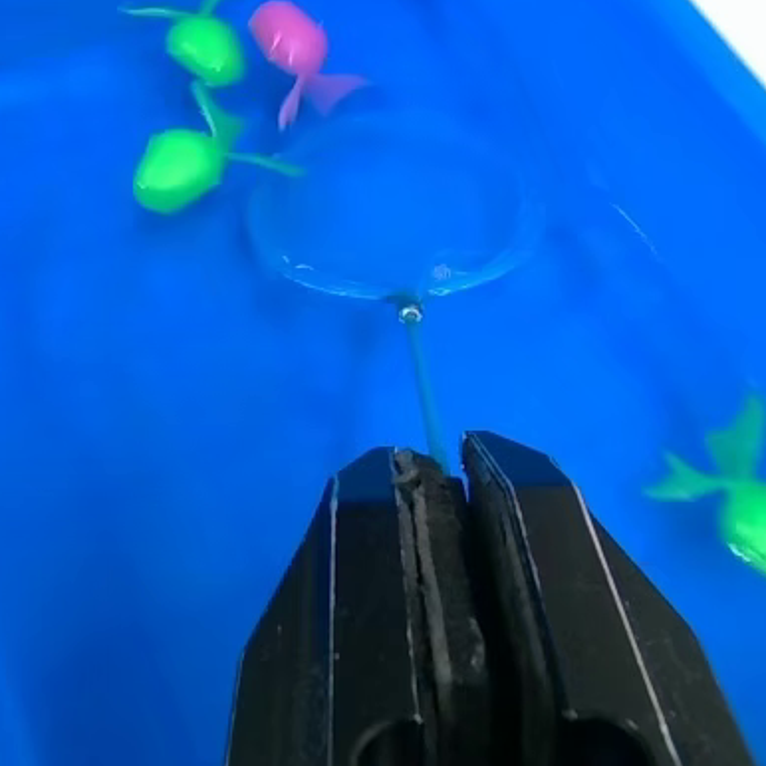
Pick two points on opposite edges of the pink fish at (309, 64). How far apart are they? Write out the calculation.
Actual span ~ 3.0 cm
Edges: (289, 3), (326, 114)
Span in pixels = sqrt((326 - 289)**2 + (114 - 3)**2) = 117 px
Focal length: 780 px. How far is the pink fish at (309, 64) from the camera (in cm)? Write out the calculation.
Depth = focal length * actual span / span in pixels = 780 * 3.0 / 117 = 20.0 cm
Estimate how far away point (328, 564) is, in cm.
6.7
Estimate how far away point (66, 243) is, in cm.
18.7
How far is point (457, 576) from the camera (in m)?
0.069
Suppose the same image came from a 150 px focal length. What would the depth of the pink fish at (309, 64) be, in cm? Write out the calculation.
Depth = focal length * actual span / span in pixels = 150 * 3.0 / 117 = 3.8 cm
